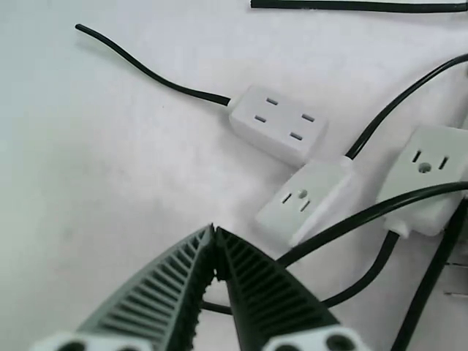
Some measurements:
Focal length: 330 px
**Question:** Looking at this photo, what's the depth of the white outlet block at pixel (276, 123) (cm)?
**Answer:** Approx. 15.5 cm.

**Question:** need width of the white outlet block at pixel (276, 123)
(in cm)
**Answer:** Approx. 2.7 cm.

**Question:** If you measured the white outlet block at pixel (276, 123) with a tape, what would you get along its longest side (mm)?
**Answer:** Approx. 46 mm.

